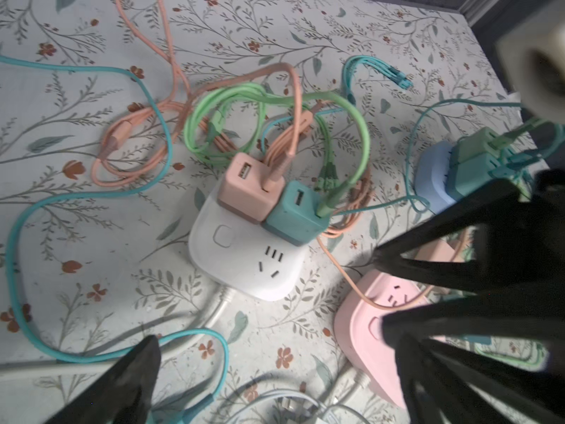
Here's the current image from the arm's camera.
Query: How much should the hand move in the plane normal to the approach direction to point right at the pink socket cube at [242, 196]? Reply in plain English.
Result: The alignment correction needed for the pink socket cube at [242, 196] in the gripper frame is 0.02 meters left and 0.02 meters up.
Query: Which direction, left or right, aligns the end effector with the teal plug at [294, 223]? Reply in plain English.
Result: Horizontally, the teal plug at [294, 223] is offset from the gripper to the right.
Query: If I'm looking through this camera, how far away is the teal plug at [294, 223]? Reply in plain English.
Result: The camera sees the teal plug at [294, 223] at a depth of 0.18 meters.
